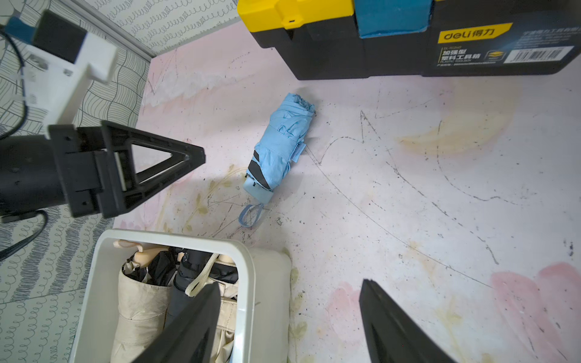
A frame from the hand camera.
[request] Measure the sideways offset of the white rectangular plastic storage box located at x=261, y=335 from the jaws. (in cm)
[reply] Left: 2.9 centimeters
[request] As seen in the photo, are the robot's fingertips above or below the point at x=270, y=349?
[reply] Above
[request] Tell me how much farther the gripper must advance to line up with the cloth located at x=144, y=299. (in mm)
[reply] Around 127 millimeters
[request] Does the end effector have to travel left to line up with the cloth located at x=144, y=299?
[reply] Yep
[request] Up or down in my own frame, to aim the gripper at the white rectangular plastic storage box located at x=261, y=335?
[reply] Down
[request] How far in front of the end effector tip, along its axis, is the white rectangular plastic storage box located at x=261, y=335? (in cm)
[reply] Around 5.8 centimeters
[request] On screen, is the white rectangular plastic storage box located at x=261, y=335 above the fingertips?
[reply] Nope
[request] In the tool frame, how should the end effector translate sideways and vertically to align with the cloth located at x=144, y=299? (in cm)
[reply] Left: 21.1 centimeters and down: 19.3 centimeters
